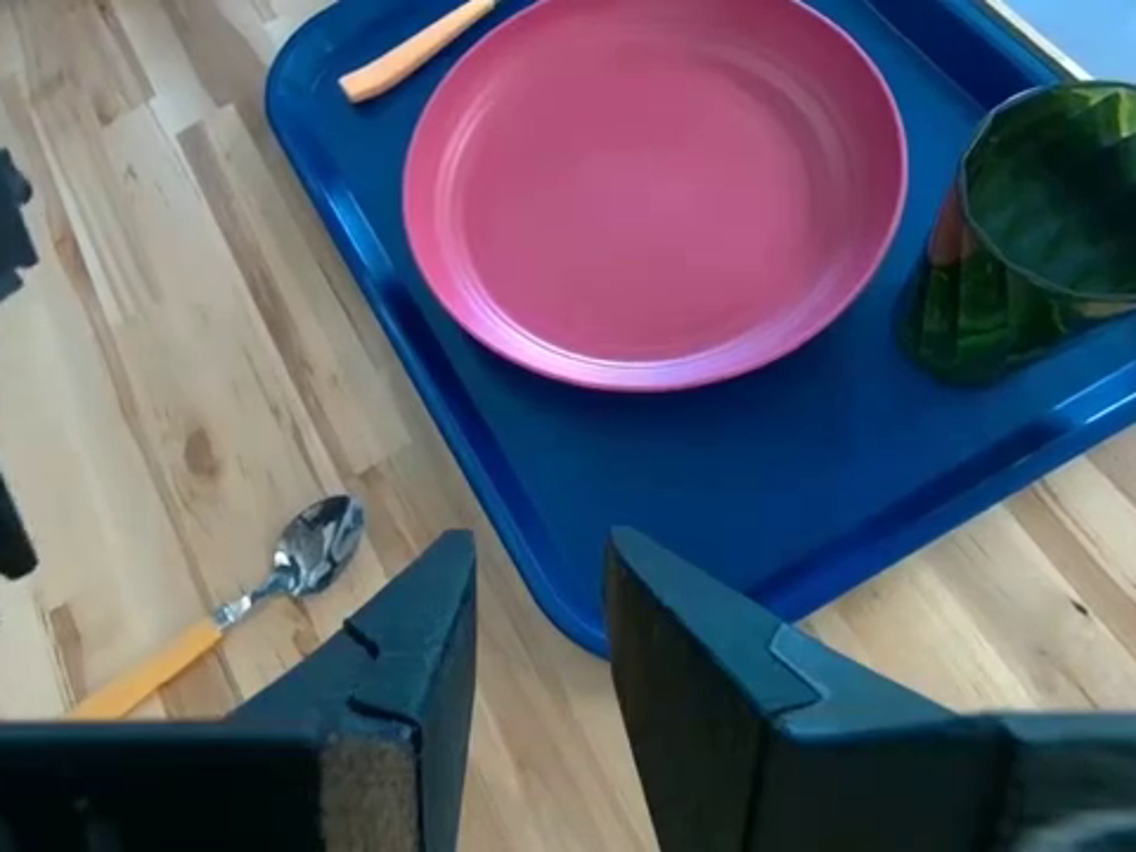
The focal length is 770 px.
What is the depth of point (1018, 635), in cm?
32.9
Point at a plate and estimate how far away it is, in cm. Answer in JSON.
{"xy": [656, 178], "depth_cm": 42.0}
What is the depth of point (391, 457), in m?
0.410
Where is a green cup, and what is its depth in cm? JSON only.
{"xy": [1070, 240], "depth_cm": 32.6}
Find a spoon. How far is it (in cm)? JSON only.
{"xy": [320, 536], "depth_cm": 39.7}
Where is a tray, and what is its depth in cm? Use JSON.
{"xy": [803, 469], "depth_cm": 36.6}
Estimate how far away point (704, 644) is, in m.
0.071
